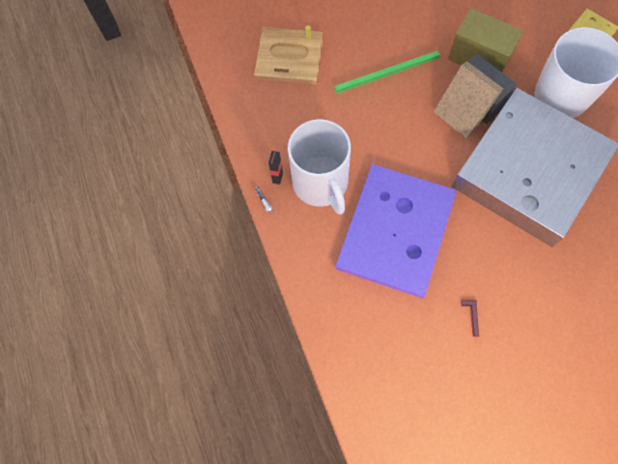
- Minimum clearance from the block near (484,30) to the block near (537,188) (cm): 4.1 centimeters
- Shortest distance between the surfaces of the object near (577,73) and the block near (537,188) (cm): 1.2 centimeters
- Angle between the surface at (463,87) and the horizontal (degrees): 63 degrees
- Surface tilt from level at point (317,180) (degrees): 89 degrees
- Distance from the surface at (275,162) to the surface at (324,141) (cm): 8.3 centimeters
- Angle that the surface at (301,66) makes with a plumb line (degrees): 90 degrees
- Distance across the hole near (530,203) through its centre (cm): 2.4 centimeters
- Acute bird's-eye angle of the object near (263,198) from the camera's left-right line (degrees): 59 degrees
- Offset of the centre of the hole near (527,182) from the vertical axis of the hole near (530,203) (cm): 3.2 centimeters
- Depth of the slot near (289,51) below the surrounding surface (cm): 0.9 centimeters
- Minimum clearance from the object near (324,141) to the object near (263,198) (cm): 4.0 centimeters
